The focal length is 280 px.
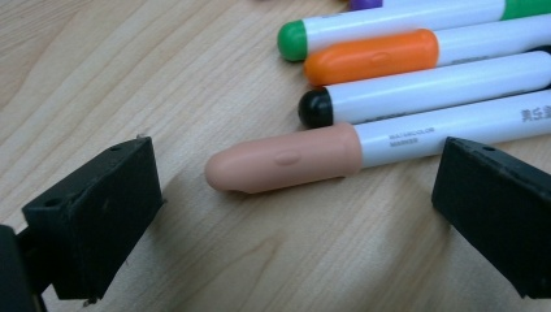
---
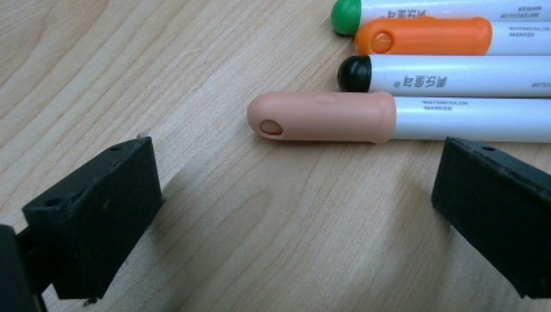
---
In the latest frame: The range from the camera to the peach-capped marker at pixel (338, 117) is 8.9cm.
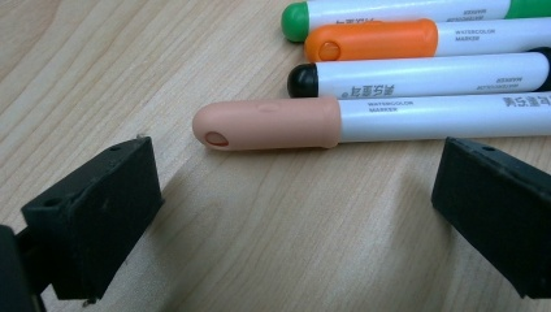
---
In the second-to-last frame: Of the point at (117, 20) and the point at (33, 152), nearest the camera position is the point at (33, 152).
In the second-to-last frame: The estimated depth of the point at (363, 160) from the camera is 10.0cm.
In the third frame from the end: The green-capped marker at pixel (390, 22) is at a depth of 10.5cm.
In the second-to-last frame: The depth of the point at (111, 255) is 6.0cm.
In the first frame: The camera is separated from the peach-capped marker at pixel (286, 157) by 8.3cm.
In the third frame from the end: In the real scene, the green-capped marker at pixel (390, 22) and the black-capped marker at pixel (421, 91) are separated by 3.1cm, point to point.
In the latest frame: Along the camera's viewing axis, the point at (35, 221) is 4.7cm out.
